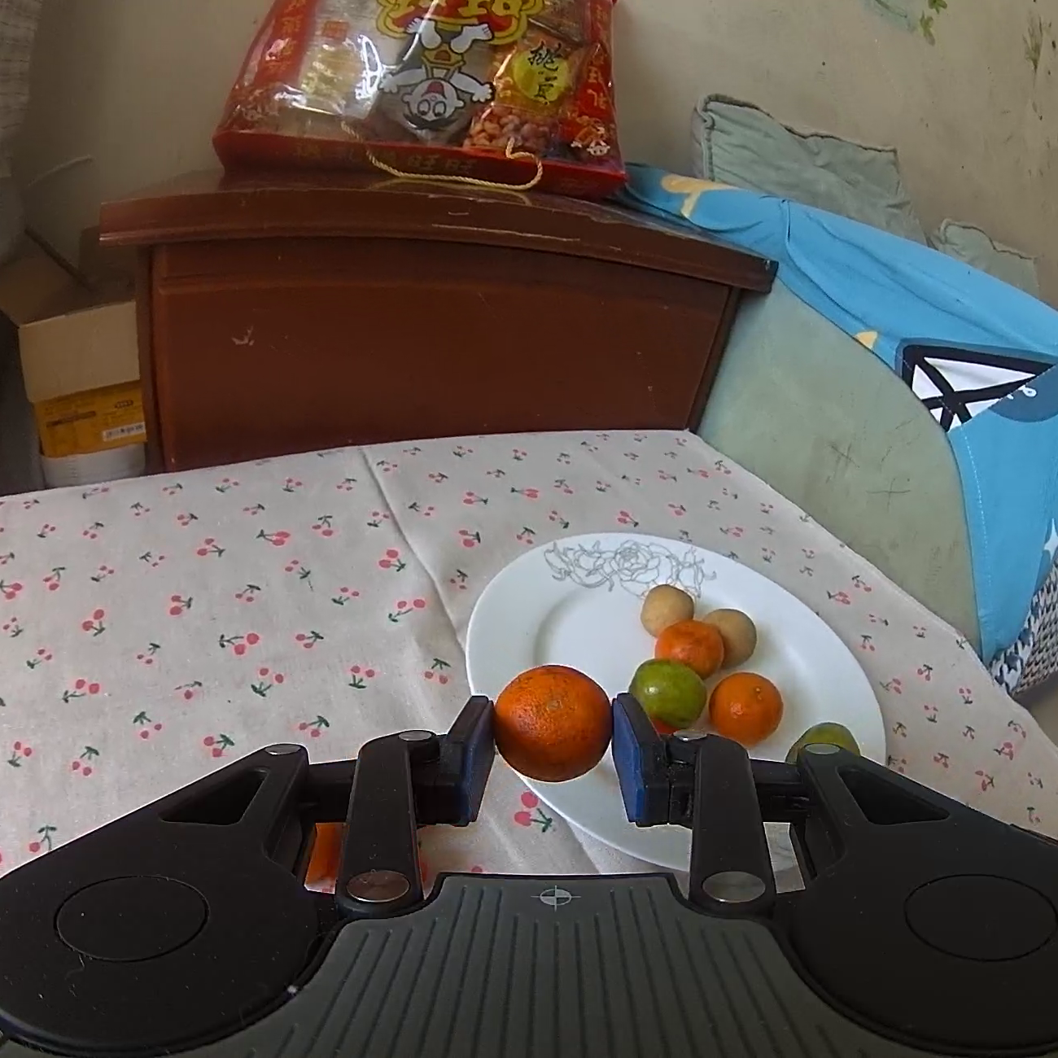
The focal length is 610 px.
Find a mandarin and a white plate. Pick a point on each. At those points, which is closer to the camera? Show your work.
Mandarin: pixel (549, 718), depth: about 13.5 cm
White plate: pixel (567, 604), depth: about 29.4 cm
Comparison: 13.5 < 29.4
Answer: mandarin
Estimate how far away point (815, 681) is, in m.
0.284
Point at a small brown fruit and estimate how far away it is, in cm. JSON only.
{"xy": [735, 626], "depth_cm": 27.5}
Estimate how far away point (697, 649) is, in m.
0.256
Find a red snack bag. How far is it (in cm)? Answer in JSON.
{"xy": [500, 93], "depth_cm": 42.4}
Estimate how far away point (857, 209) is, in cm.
69.8
